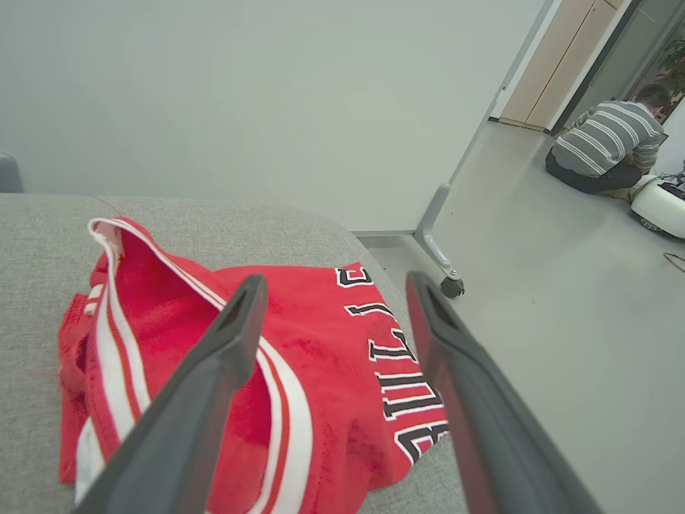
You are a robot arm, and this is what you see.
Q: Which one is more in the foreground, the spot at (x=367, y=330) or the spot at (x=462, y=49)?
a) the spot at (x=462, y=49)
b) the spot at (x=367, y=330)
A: b
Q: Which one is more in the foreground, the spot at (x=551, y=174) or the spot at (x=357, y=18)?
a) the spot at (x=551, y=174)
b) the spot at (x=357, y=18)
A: b
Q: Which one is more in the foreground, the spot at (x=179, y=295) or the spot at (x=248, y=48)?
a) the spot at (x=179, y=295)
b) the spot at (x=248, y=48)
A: a
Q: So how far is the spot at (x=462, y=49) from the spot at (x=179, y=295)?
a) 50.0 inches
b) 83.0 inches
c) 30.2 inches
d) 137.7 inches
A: c
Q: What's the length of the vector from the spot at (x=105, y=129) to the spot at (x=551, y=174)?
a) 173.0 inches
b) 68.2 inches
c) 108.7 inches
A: c
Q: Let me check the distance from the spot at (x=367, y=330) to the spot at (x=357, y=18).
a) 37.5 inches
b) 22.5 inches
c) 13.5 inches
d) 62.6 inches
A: b
